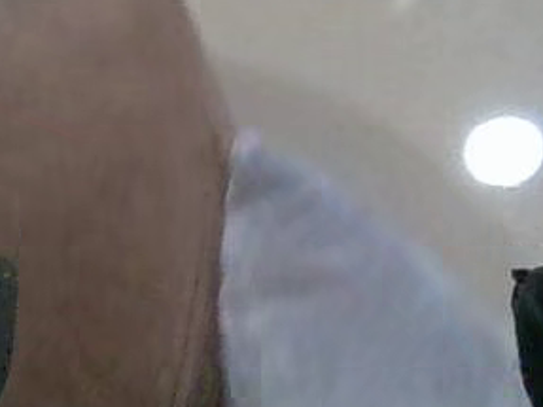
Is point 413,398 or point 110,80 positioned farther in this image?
point 110,80

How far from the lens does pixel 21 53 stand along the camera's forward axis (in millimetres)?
299

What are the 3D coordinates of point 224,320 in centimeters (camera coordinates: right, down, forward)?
(-1.5, 3.7, 23.9)

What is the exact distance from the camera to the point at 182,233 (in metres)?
0.27

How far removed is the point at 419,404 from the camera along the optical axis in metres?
0.23

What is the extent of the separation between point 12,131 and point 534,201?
46.9 centimetres

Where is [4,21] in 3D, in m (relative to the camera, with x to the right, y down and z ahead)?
(-0.109, -0.074, 0.310)

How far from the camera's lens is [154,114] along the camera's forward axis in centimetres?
29.8

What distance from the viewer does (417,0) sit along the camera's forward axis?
0.79 meters

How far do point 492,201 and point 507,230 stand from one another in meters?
0.03

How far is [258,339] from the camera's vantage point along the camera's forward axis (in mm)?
228

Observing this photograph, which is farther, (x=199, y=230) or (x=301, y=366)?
(x=199, y=230)

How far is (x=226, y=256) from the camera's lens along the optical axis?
0.839 ft

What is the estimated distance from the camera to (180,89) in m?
0.32

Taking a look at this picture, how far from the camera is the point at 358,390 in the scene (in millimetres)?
223

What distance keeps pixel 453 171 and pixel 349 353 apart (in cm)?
46.1

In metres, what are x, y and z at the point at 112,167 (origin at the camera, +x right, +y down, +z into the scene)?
(-0.057, -0.013, 0.276)

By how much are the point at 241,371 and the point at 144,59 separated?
0.15 meters

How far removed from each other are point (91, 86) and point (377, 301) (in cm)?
13.7

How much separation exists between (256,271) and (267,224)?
0.02 metres
